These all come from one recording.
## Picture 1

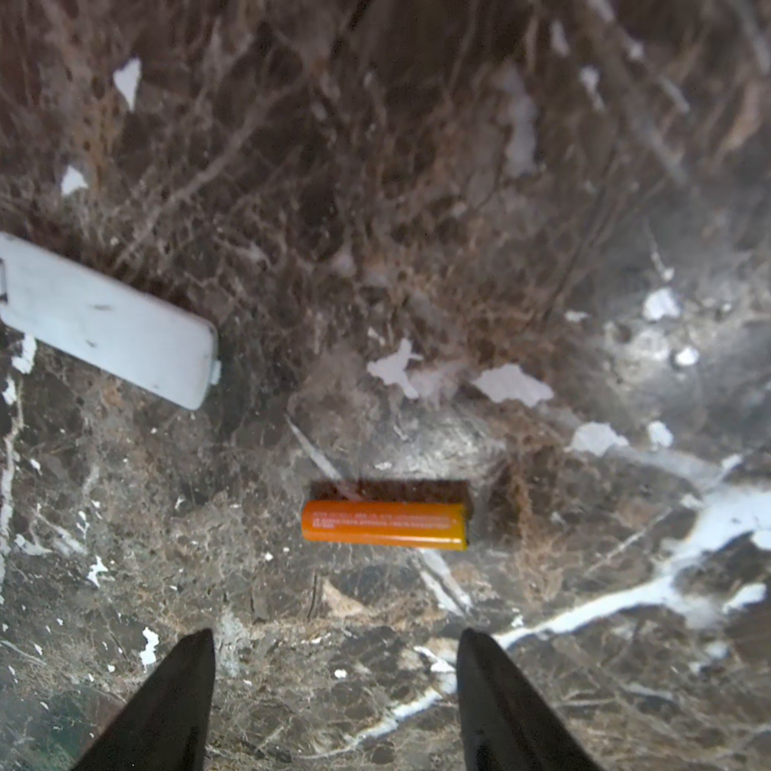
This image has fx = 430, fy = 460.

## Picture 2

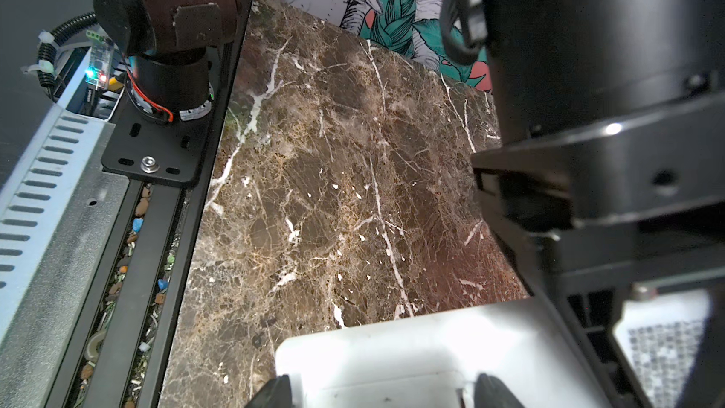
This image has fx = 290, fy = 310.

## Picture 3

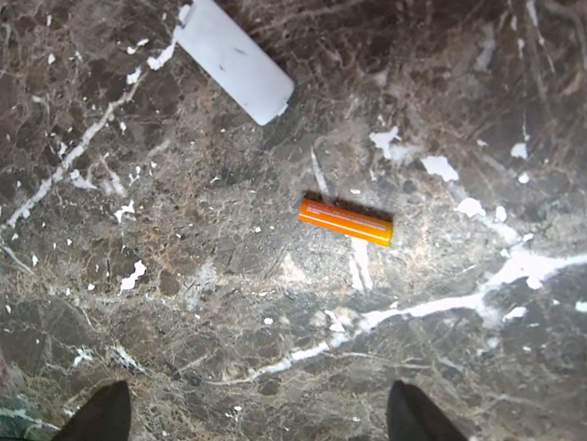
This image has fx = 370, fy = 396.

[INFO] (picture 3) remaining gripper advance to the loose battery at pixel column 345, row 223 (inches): 3
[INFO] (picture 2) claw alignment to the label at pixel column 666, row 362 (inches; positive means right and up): 3, 1
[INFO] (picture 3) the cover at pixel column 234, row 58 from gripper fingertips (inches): 5
